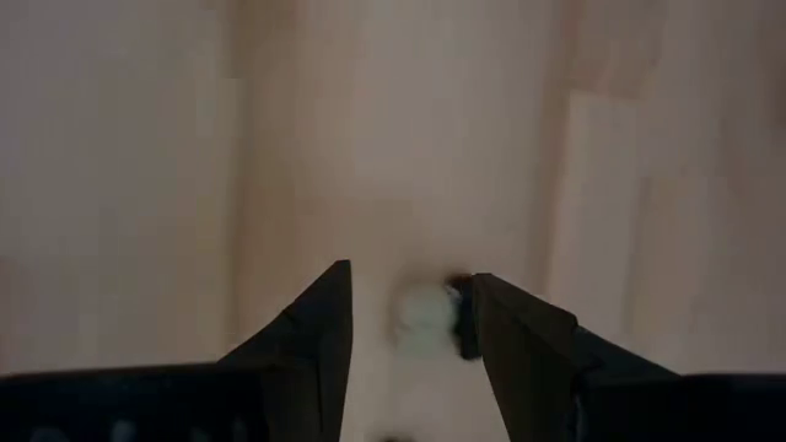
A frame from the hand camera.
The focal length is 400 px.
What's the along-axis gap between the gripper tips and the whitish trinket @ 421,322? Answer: 4.8 centimeters
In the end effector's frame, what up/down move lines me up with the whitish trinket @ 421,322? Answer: down: 4.1 centimeters
